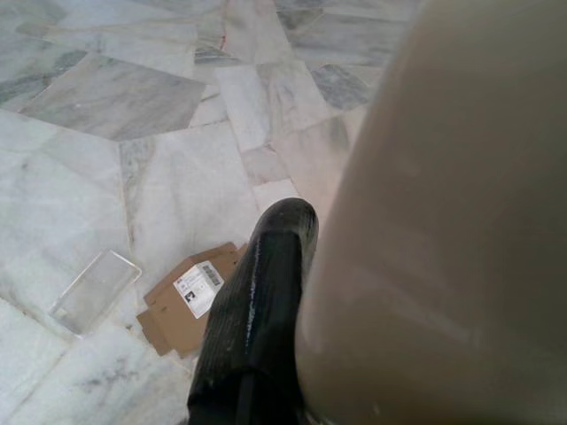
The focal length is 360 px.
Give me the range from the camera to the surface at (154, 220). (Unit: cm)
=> 83.3 centimetres
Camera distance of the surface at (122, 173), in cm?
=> 88.9 centimetres
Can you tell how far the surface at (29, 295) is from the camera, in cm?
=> 72.2 centimetres
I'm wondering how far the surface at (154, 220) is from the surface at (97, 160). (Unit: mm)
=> 234 millimetres
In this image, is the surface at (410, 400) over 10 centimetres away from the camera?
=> No
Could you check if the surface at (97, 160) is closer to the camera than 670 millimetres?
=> No
